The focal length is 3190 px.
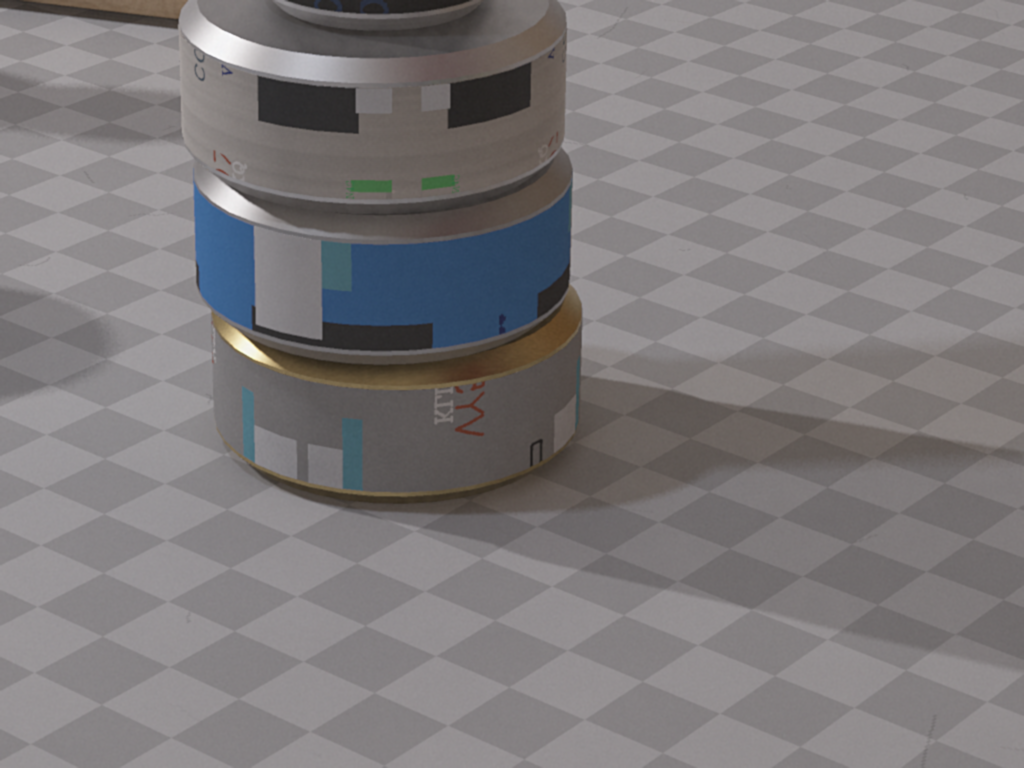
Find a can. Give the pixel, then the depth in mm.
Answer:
(372, 104), 664 mm

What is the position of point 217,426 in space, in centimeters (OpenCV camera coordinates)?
(-6.8, 1.0, 73.1)

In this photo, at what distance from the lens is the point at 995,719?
24.84 inches

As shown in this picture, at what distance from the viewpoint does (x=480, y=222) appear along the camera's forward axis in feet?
2.240

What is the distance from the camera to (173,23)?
100.1 centimetres

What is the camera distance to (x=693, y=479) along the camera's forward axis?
0.723 m

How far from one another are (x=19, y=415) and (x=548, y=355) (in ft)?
0.427

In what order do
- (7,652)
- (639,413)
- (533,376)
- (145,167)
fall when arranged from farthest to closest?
(145,167) > (639,413) > (533,376) > (7,652)

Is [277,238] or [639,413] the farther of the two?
[639,413]

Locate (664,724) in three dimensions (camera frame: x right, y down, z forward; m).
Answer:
(0.030, 0.067, 0.627)

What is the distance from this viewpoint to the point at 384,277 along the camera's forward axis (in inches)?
26.77

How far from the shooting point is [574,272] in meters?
0.828

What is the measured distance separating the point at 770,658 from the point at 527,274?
0.342 ft

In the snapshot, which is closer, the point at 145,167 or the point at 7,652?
the point at 7,652

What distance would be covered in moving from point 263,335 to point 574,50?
1.024ft

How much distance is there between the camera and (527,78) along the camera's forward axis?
0.679 metres

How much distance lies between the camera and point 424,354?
69.0 centimetres

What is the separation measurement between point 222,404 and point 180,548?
0.151 feet
